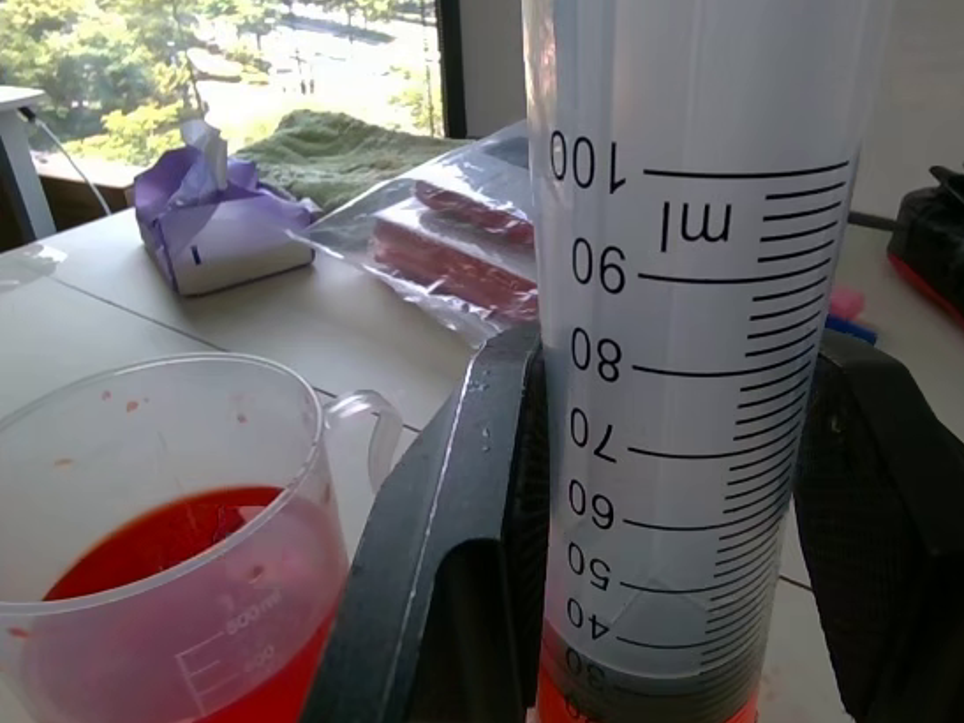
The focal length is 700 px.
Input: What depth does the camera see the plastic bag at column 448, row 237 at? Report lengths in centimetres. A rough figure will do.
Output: 45 centimetres.
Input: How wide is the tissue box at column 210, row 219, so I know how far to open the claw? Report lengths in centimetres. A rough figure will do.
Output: 12 centimetres.
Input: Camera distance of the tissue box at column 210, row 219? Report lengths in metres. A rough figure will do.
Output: 0.47 metres.
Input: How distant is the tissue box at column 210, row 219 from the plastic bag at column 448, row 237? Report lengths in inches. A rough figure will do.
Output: 7 inches.
